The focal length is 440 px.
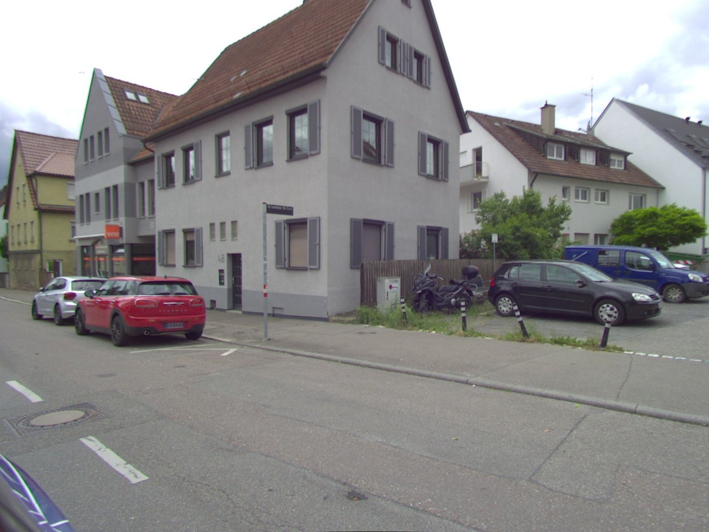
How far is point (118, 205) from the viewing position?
22.4m

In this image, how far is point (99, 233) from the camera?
23.9 m

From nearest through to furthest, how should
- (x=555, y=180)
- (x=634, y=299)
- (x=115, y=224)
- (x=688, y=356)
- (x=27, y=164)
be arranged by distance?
(x=688, y=356), (x=634, y=299), (x=115, y=224), (x=555, y=180), (x=27, y=164)

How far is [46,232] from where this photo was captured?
33.1m

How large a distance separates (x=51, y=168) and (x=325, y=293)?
103 feet

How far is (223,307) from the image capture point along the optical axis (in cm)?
1565

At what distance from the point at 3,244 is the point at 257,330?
146 ft

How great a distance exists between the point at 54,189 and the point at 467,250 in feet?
103

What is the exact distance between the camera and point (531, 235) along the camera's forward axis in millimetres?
16463

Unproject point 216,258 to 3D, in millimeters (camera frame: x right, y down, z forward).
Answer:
(-4929, -258, 16027)

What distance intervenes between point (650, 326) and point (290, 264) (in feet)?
30.6

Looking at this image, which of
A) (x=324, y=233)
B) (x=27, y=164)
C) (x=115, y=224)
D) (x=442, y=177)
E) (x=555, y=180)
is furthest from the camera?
(x=27, y=164)

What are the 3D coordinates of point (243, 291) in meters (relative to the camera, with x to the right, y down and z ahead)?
(-3.63, 0.81, 14.76)

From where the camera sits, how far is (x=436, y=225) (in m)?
15.9

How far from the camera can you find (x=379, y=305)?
452 inches

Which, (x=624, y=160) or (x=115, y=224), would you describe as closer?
(x=115, y=224)

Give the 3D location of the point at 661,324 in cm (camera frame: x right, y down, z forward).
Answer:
(693, 129, 969)

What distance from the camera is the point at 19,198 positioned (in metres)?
36.3

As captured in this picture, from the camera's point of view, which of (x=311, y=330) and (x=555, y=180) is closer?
(x=311, y=330)

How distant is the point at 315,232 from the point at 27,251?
3275 centimetres

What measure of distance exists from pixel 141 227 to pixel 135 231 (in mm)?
635

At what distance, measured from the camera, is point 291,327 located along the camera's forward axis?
11362mm

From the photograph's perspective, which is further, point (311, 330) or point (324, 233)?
point (324, 233)
